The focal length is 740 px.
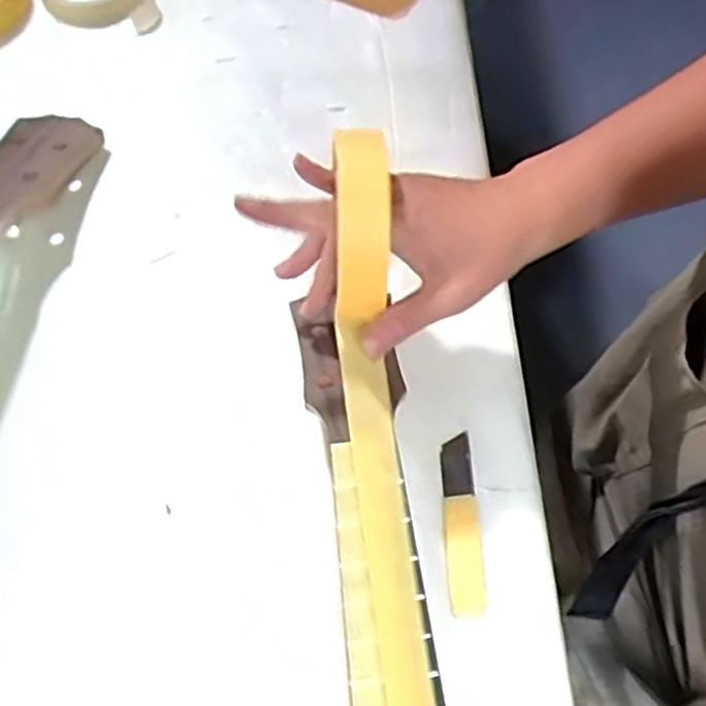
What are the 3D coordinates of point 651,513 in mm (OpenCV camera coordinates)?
(176, 94, 436)

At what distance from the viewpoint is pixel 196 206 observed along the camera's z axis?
1.714ft

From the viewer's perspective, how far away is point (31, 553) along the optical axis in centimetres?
46.0

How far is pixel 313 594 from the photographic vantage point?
0.52 metres

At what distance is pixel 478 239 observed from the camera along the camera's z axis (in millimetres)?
370

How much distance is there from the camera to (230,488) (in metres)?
0.52

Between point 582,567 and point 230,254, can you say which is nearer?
point 230,254

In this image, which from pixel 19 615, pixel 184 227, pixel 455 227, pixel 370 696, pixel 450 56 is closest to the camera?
pixel 370 696

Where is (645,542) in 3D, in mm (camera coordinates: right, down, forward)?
(182, 118, 462)

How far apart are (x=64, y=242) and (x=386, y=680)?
1.180 ft

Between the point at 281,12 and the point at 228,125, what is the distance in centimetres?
11.5

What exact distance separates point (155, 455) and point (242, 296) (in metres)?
0.13

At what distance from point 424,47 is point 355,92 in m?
0.07

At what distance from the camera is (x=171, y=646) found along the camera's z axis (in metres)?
0.49

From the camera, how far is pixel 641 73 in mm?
1822

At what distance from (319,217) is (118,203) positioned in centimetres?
21.4

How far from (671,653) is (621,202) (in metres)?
0.32

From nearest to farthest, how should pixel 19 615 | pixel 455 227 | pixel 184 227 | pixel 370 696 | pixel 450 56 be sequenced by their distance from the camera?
pixel 370 696 < pixel 455 227 < pixel 19 615 < pixel 184 227 < pixel 450 56

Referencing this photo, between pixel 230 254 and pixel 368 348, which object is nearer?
pixel 368 348

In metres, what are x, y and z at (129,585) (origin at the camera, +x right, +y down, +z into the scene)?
(-0.146, 0.153, 0.486)

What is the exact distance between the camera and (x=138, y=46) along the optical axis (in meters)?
0.59

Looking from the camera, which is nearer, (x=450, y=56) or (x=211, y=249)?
(x=211, y=249)

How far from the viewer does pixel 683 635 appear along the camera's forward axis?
1.558 ft
